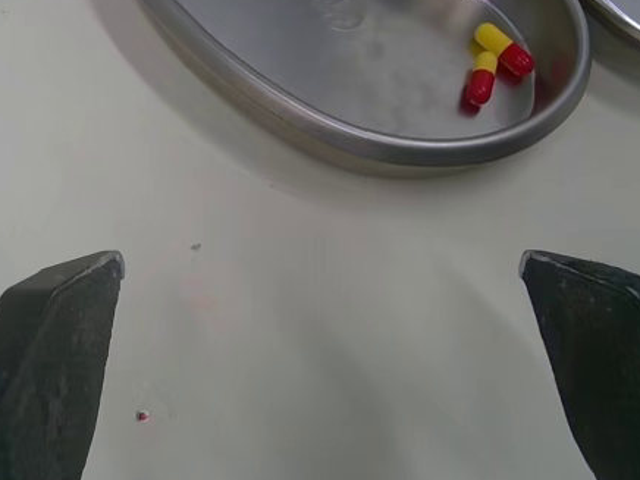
Question: What depth does the camera see the point at [505, 97] at? (in centimetres) Tell me briefly.
Answer: Maybe 18.9cm.

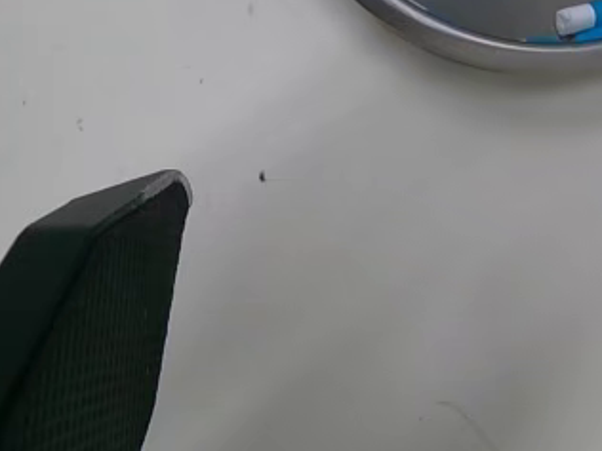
Question: What depth does the camera see the point at [509, 364] at? (in centimetres) Tell me briefly.
Answer: Maybe 16.6cm.

